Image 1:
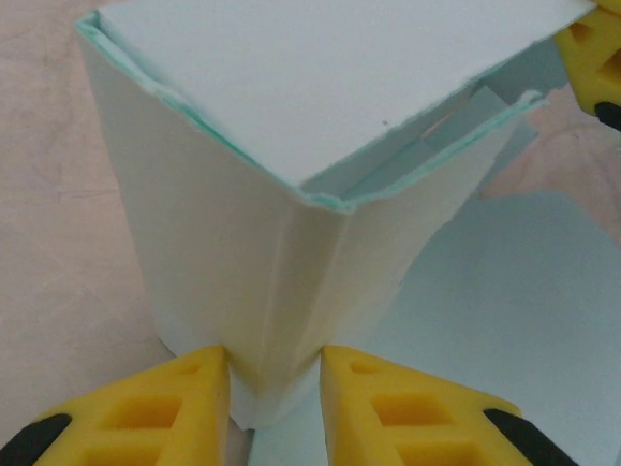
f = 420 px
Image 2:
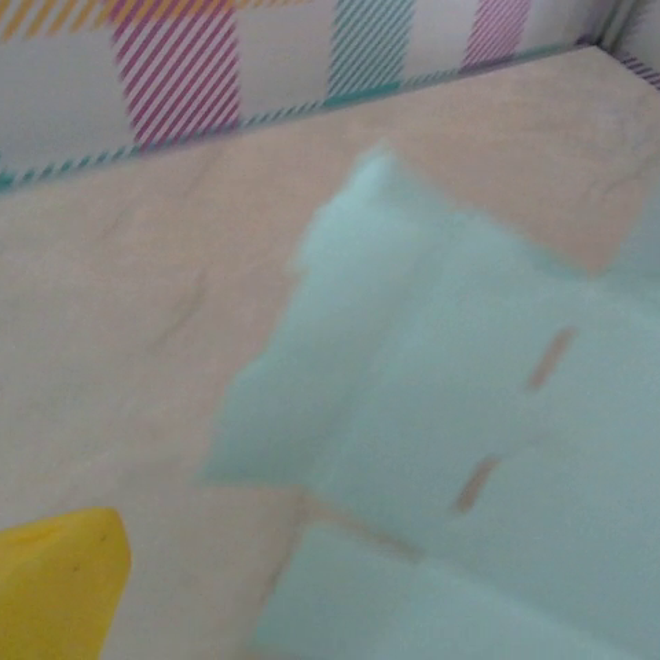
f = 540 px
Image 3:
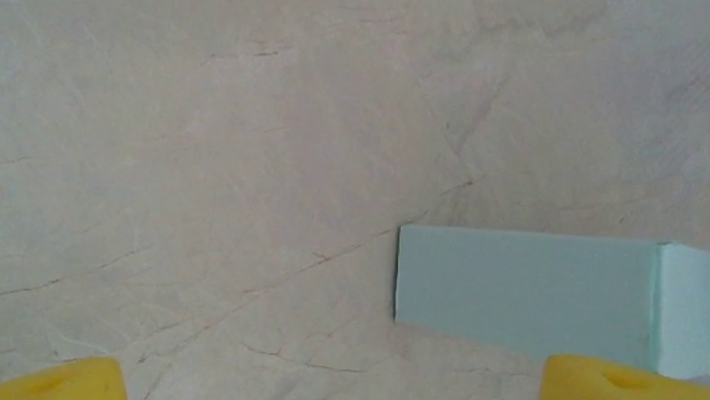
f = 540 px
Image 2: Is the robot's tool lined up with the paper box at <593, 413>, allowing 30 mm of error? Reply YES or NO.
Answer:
NO
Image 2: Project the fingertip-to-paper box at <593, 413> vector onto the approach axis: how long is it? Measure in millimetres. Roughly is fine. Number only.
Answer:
66
